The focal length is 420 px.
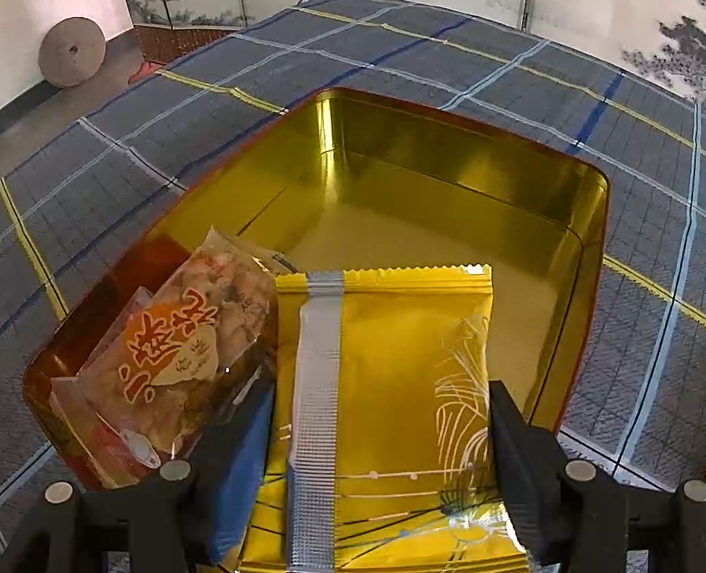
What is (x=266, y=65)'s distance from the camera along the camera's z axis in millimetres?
374

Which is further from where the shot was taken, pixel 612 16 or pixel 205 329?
pixel 612 16

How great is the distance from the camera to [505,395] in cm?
10.2

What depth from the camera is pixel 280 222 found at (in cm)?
23.5

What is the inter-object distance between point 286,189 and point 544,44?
15.32 inches

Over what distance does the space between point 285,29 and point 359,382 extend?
1.590 feet

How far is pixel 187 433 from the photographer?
0.113 m

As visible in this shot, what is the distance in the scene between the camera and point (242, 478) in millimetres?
81

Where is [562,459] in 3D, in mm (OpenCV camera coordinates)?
(43, 37, 75)

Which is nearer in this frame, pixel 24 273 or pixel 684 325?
pixel 684 325

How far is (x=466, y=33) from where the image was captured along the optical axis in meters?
0.418

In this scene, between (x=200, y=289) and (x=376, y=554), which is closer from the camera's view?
(x=376, y=554)

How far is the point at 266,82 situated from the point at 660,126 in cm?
37.8

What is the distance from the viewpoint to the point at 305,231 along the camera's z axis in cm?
23.0

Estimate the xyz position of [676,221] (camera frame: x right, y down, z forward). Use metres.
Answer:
(0.223, -0.044, 0.225)

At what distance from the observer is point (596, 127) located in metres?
0.292

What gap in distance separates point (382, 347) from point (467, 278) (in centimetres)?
3.5
